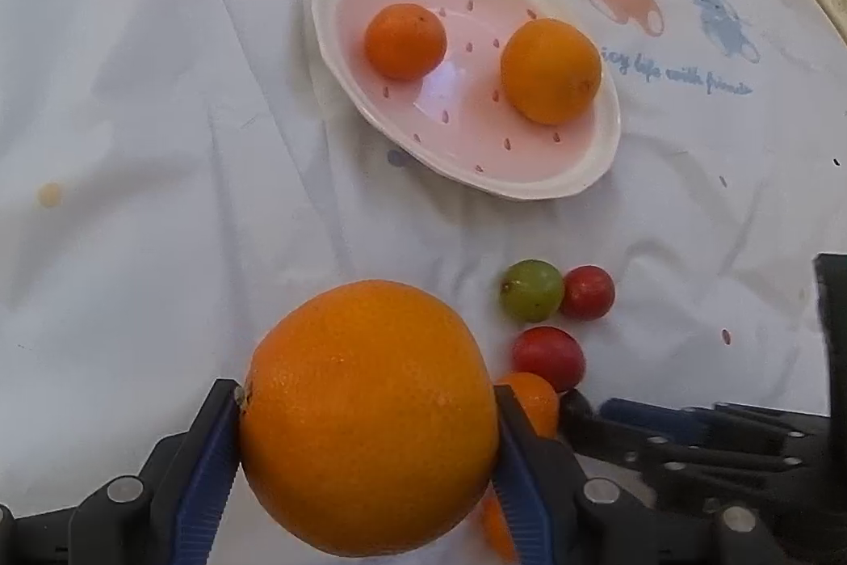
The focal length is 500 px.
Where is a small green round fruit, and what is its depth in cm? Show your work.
Location: (530, 290)
Opposite edges: (531, 259), (531, 322)
Apparent size = 322 - 259 = 63 px
Real size: about 3.1 cm
Distance from the camera = focal length * real size / apparent size = 500 * 3.1 / 63 = 24.6 cm
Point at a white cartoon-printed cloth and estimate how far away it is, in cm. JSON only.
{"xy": [100, 155], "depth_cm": 18.3}
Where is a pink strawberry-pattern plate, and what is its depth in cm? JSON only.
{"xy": [454, 119], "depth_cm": 27.0}
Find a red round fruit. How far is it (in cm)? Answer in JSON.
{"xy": [544, 352], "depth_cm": 22.2}
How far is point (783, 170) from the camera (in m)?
0.339
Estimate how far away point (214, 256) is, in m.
0.194
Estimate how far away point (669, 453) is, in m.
0.157
